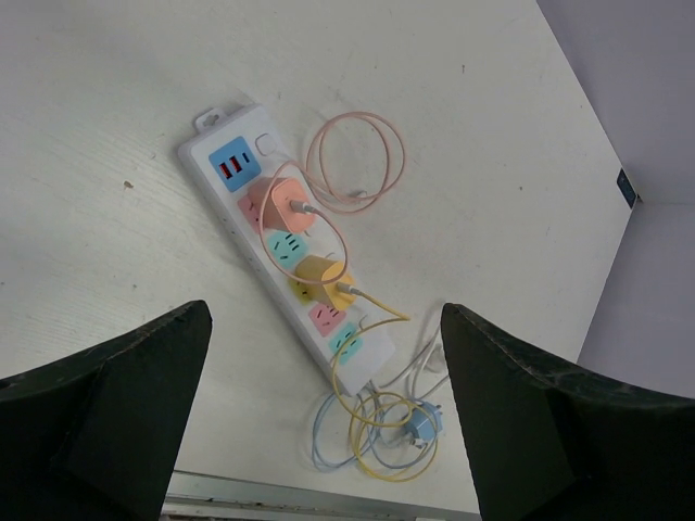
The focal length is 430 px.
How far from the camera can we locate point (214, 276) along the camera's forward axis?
0.377m

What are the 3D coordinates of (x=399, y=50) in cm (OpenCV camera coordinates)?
(6.4, -23.1, 45.7)

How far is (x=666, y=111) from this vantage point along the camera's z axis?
66.5 centimetres

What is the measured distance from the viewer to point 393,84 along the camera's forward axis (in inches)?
18.13

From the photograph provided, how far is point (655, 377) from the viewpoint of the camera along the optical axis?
0.775 m

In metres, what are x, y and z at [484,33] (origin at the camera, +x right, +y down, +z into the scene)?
(0.183, -0.291, 0.531)

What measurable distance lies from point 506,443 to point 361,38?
429mm

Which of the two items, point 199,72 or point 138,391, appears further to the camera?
point 199,72

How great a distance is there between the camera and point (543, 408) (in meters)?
0.075

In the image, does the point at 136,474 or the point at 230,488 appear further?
the point at 230,488

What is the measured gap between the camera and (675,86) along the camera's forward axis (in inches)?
24.21

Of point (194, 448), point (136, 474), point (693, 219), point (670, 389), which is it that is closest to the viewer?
point (136, 474)

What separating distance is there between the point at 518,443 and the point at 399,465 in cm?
53.6

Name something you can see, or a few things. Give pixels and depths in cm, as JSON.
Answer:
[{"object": "table", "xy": [131, 65], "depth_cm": 31.4}]

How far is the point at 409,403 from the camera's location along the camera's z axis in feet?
1.819

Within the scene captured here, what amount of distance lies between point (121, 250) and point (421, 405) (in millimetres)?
412

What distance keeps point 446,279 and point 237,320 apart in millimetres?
292

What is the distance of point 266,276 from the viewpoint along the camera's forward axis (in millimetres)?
380
